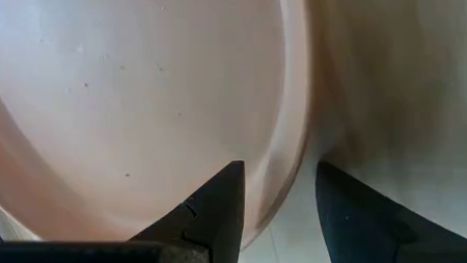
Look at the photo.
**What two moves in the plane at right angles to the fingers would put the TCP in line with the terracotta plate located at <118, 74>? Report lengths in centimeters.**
left 6.0cm / up 2.9cm

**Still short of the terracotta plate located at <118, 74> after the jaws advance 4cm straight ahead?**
no

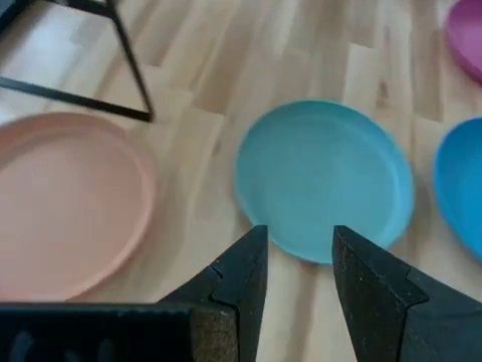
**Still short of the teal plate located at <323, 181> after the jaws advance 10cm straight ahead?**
yes

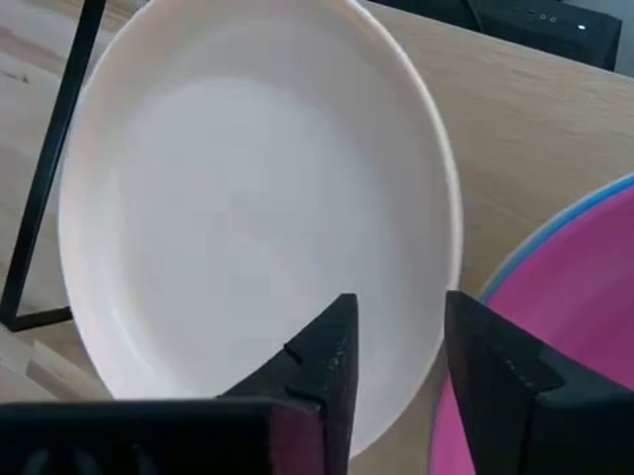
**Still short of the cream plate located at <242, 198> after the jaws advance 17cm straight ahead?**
no

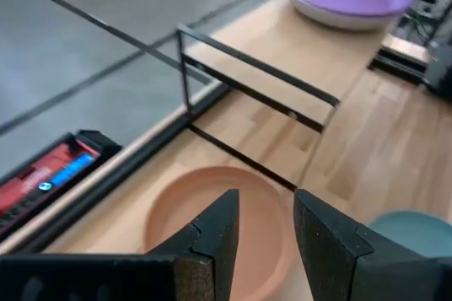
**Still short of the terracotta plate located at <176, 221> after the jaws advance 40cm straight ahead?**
no

